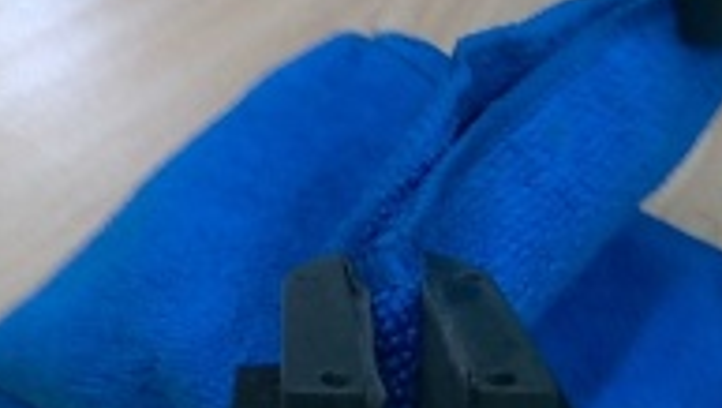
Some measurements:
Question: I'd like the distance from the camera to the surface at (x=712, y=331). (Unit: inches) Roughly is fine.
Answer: 8in.

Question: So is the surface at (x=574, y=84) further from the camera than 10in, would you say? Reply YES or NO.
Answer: NO.

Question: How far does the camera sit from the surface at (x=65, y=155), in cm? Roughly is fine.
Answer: 23cm.

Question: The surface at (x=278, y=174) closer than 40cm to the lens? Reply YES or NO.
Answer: YES.

